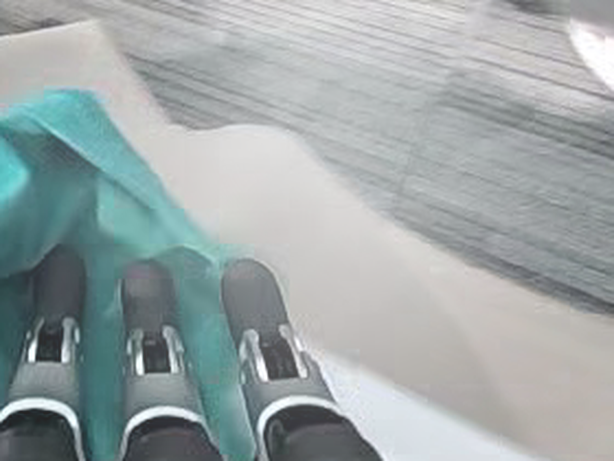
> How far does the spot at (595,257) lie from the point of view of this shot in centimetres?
69.2 cm
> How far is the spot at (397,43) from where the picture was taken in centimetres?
72.2 cm
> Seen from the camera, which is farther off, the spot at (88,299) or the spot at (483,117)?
the spot at (483,117)
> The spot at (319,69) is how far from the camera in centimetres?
73.7 cm
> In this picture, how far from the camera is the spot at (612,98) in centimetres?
69.0 cm
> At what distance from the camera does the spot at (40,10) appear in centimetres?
78.4 cm
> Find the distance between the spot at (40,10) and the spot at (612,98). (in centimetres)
62.9 cm
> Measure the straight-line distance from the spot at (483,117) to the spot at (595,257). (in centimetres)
15.9 cm
